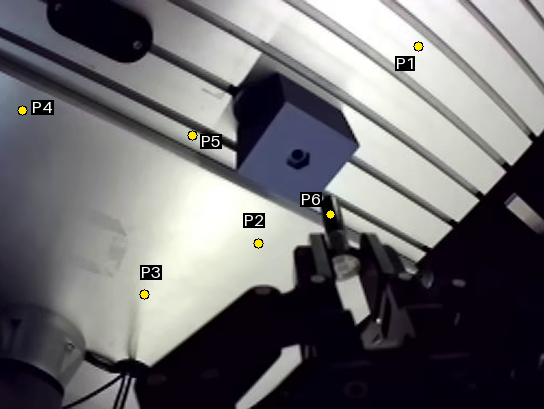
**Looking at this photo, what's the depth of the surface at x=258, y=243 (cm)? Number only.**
47.1

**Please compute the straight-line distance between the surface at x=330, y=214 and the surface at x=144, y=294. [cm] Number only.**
38.2

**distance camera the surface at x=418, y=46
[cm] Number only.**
35.5

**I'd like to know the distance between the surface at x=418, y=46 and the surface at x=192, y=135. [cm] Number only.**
23.4

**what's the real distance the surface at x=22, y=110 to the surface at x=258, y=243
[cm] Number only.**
29.4

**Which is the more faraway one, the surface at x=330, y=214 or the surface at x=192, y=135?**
surface at x=192, y=135

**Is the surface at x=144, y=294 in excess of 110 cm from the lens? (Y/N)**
N

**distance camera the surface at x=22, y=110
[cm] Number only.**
34.9

